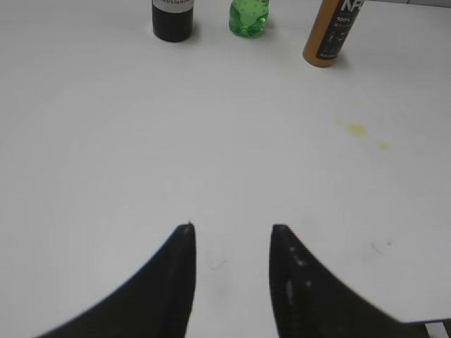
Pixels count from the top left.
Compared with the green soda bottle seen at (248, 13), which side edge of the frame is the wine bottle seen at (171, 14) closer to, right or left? left
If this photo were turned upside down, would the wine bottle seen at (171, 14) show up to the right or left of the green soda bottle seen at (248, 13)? right
